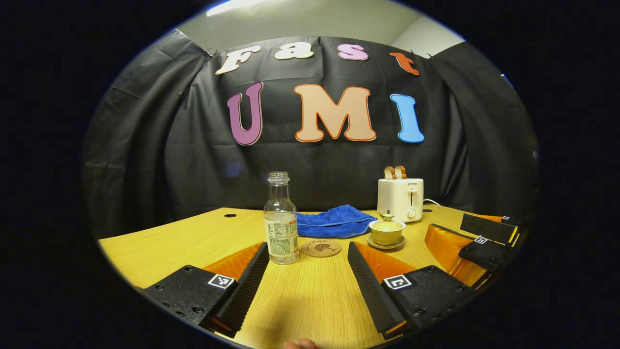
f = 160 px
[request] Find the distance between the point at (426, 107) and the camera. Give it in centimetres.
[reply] The range from the camera to the point at (426, 107) is 56.5 cm.
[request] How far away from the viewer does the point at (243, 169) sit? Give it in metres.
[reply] Looking through the camera, the point at (243, 169) is about 0.687 m away.
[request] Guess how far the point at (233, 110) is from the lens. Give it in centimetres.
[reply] The camera is separated from the point at (233, 110) by 65.6 cm.
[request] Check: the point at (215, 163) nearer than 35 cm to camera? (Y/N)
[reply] N
